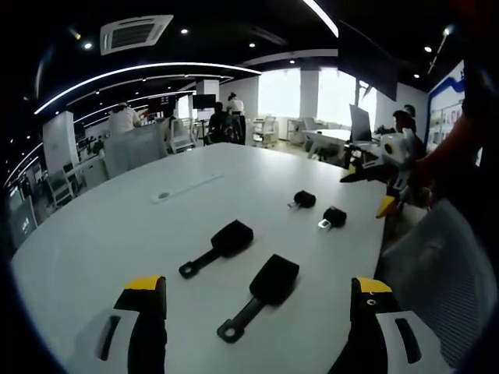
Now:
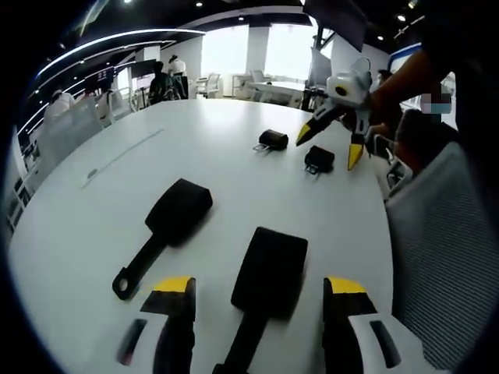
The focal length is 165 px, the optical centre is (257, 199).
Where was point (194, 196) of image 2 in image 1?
[242, 232]
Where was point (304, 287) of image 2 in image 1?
[293, 294]
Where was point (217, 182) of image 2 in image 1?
[258, 225]
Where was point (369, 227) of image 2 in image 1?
[356, 269]
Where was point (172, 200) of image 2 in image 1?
[229, 231]
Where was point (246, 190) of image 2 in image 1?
[276, 233]
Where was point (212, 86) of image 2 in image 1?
[268, 129]
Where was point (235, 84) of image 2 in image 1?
[290, 128]
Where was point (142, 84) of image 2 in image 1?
[202, 116]
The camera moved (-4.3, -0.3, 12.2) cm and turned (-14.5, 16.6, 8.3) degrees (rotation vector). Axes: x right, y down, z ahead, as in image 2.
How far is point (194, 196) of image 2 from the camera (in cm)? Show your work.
In image 1: (242, 232)
Lens distortion: small
Without the rotation = (242, 232) rotated by (14.5, -16.6, -8.3) degrees = (194, 196)
Parallax in x = 194 - 194 = 0 px, too small to triangulate
Depth ≈ 17.0 cm
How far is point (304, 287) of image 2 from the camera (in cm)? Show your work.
In image 1: (293, 294)
Lens distortion: too large to triangulate
Depth ≈ 13.6 cm
